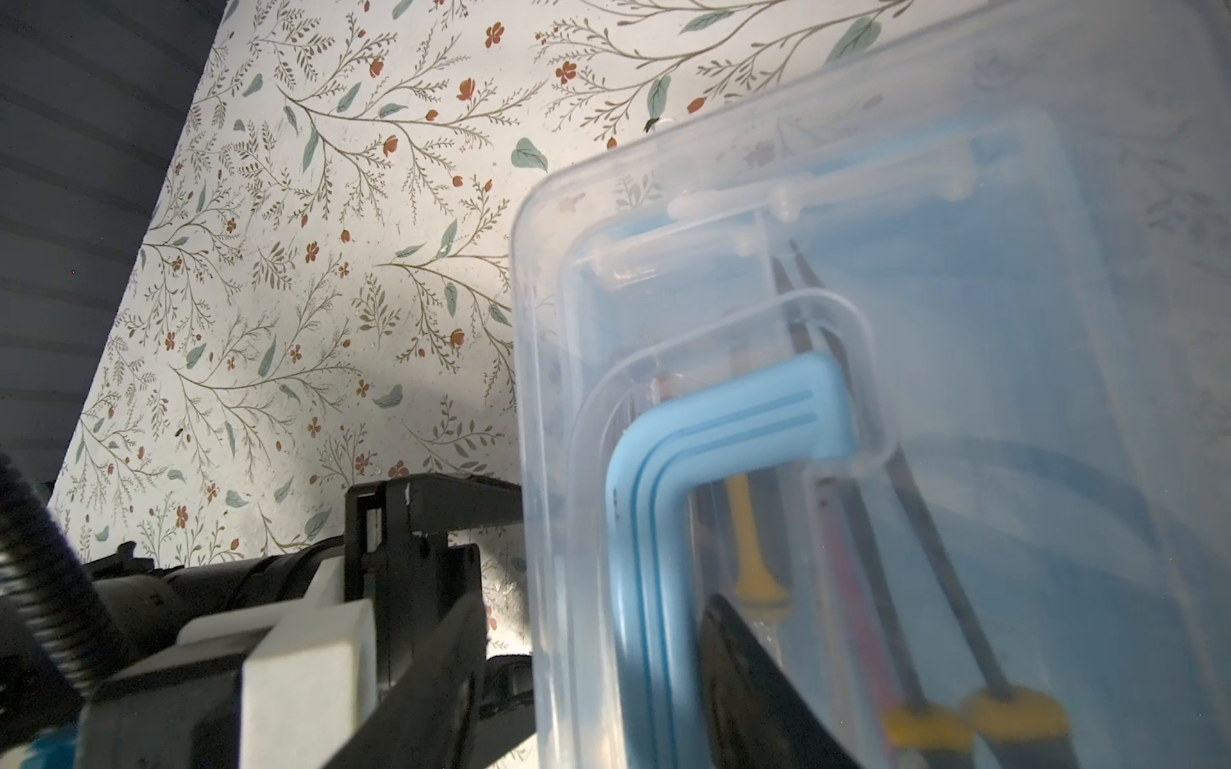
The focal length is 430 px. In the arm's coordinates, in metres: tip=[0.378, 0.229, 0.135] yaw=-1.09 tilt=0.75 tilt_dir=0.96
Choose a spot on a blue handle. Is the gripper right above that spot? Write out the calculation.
Blue handle: pixel (665, 498)
Going straight down, the gripper lands at: (691, 532)
Gap right in the image ≈ 0.016 m (measured in the arm's xy plane; from this camera angle, the point appears left of the landing spot)
Gap up in the image ≈ 0.024 m
Image right, in the arm's axes = (cos(yaw), sin(yaw)) = (cos(-1.09), sin(-1.09)) = (0.462, -0.887)
Image up, in the arm's axes = (-sin(yaw), cos(yaw)) = (0.887, 0.462)
Move = gap right × image right + gap up × image up = 0.016 × (0.462, -0.887) + 0.024 × (0.887, 0.462) = (0.029, -0.003) m
New position = tip + move = (0.378, 0.229) + (0.029, -0.003) = (0.407, 0.226) m
Distance to move = √(0.029² + (-0.003)²) = 0.029 m
Lined up (within 0.02 m)? 0.029 ≥ 0.02, so no
